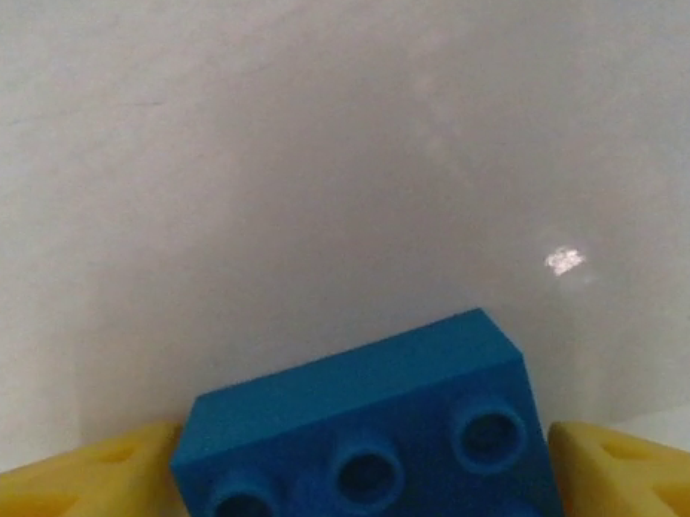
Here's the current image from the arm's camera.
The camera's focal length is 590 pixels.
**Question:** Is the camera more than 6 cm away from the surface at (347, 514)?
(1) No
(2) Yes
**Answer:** (2) Yes

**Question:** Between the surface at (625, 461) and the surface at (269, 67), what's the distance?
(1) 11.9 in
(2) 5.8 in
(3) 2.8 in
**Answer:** (3) 2.8 in

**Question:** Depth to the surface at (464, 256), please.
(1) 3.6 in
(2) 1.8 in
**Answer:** (1) 3.6 in

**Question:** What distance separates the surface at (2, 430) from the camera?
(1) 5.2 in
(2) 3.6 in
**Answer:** (2) 3.6 in

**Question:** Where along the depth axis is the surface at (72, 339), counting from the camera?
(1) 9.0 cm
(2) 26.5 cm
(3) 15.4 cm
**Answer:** (1) 9.0 cm

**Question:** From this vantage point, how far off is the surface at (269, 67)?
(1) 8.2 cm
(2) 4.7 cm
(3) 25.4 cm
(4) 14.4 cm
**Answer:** (1) 8.2 cm

